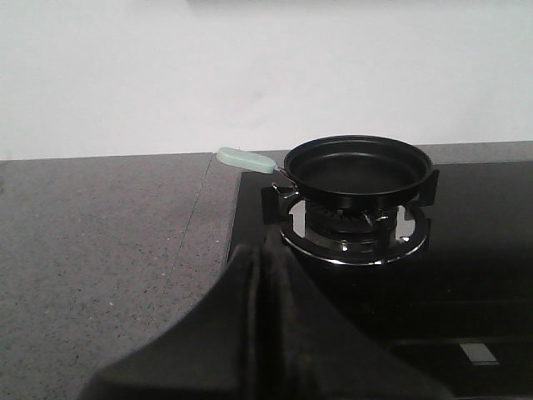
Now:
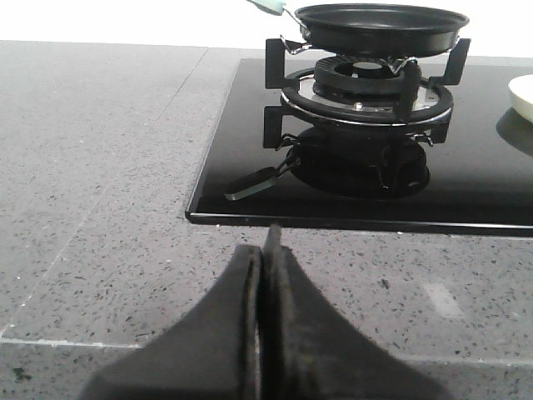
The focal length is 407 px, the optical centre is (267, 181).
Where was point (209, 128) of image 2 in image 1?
[217, 275]
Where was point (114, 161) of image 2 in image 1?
[140, 328]
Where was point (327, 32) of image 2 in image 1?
[312, 192]
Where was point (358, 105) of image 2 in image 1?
[343, 244]
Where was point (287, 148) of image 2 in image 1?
hidden
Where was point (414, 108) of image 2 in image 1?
[393, 242]
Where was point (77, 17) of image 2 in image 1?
[95, 137]
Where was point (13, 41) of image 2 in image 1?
[38, 162]
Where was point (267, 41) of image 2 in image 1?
[262, 191]
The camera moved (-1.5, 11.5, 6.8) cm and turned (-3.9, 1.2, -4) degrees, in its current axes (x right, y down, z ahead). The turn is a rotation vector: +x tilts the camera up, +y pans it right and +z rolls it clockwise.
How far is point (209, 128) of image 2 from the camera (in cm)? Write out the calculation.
In image 1: (217, 275)
Lens distortion: small
With the camera's turn undone = (217, 275) rotated by (3.9, -1.2, 4) degrees = (204, 243)
Shift in y = 243 - 128 = 115 px
Pixels from centre = 243 - 181 = 62 px
Depth = (focal length · move down - pixels from centre · move ahead) / shift = (407 · 11.5 - 62 · 6.8) / 115 = (4680.5 - 421.6) / 115 = 4258.9 / 115 = 37.0 cm
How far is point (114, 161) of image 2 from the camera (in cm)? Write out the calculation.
In image 1: (140, 328)
Lens distortion: small
With the camera's turn undone = (140, 328) rotated by (3.9, -1.2, 4) degrees = (125, 289)
Shift in y = 289 - 161 = 128 px
Pixels from centre = 289 - 181 = 108 px
Depth = (focal length · move down - pixels from centre · move ahead) / shift = (407 · 11.5 - 108 · 6.8) / 128 = (4680.5 - 734.4) / 128 = 3946.1 / 128 = 30.8 cm
